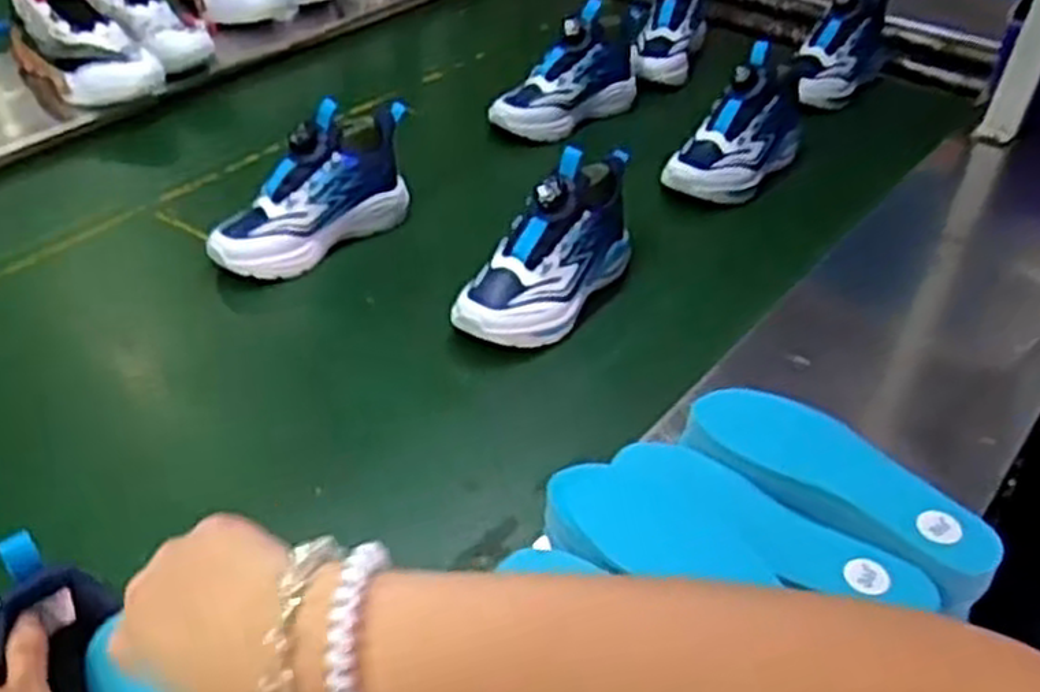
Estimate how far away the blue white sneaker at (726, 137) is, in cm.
106.4
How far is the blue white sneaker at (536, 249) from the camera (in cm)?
89.1
